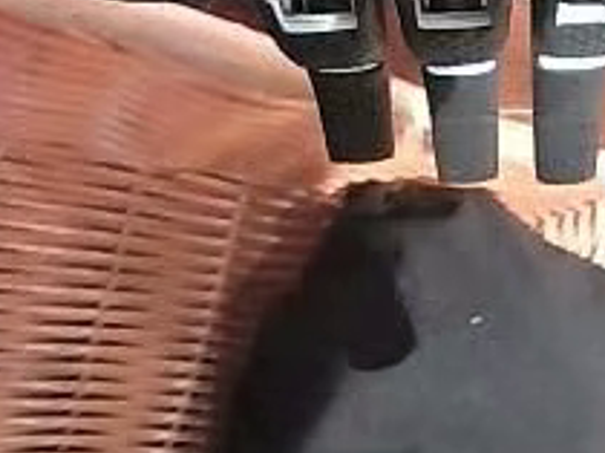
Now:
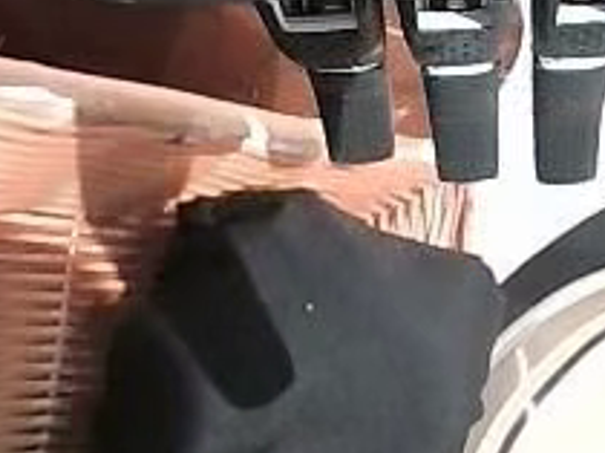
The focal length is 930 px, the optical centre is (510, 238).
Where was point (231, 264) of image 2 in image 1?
[398, 257]
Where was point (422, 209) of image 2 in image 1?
[591, 224]
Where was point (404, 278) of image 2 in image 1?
[576, 301]
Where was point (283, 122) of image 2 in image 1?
hidden
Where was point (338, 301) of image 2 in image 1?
[504, 315]
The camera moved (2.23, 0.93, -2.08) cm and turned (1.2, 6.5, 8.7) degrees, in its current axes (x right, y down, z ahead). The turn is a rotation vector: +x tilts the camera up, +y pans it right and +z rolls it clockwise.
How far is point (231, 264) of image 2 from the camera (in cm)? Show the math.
Match in image 1: (398, 257)
Lens distortion: small
With the camera's turn undone = (398, 257) rotated by (-1.2, -6.5, -8.7) degrees = (295, 302)
Parallax in x = 295 − 231 = 64 px
Pixels from centre = 295 − 510 = -215 px
Depth = (focal length × move right − pixels from centre × move ahead) / parallax = (930 × 2.23 − (-215) × (-2.08)) / 64 = (2073.9 − 447.2) / 64 = 1626.7 / 64 = 25.4 cm
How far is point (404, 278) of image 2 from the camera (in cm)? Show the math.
Match in image 1: (576, 301)
Lens distortion: small
With the camera's turn undone = (576, 301) rotated by (-1.2, -6.5, -8.7) degrees = (481, 318)
Parallax in x = 481 − 404 = 77 px
Pixels from centre = 481 − 510 = -29 px
Depth = (focal length × move right − pixels from centre × move ahead) / parallax = (930 × 2.23 − (-29) × (-2.08)) / 77 = (2073.9 − 60.32) / 77 = 2013.58 / 77 = 26.2 cm
